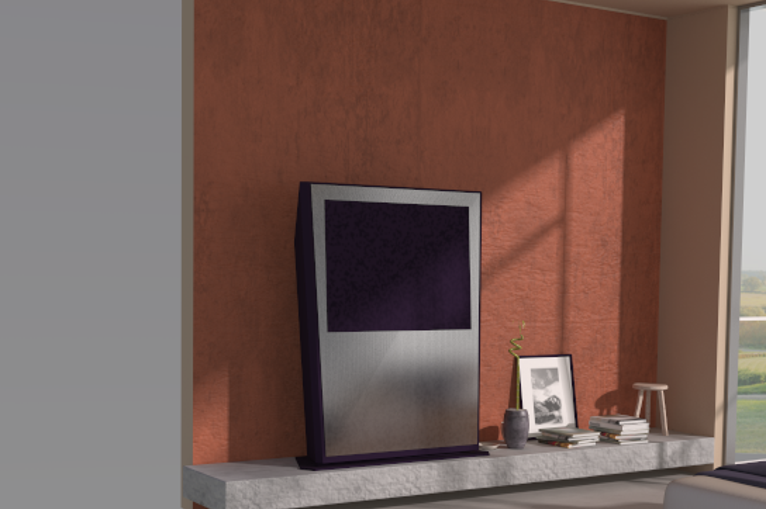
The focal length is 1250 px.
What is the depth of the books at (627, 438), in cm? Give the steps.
Endpoints: (599, 438), (647, 438)
True size: about 32.0 cm
Size in pixels = 647 - 599 = 48 px
Distance from the camera = focal length * true size / size in pixels = 1250 * 32.0 / 48 = 833.3 cm
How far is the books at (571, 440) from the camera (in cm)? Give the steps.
Endpoints: (537, 441), (599, 440)
True size: about 39.5 cm
Size in pixels = sqrt((599 - 537)^2 + (441 - 440)^2) = 62 px
Distance from the camera = focal length * true size / size in pixels = 1250 * 39.5 / 62 = 796.4 cm
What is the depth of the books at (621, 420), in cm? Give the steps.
Endpoints: (588, 422), (645, 419)
True size: about 37.5 cm
Size in pixels = sqrt((645 - 588)^2 + (422 - 419)^2) = 57 px
Distance from the camera = focal length * true size / size in pixels = 1250 * 37.5 / 57 = 822.4 cm
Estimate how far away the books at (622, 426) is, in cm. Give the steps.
Endpoints: (588, 425), (648, 427)
True size: about 39.9 cm
Size in pixels = sqrt((648 - 588)^2 + (427 - 425)^2) = 60 px
Distance from the camera = focal length * true size / size in pixels = 1250 * 39.9 / 60 = 831.2 cm
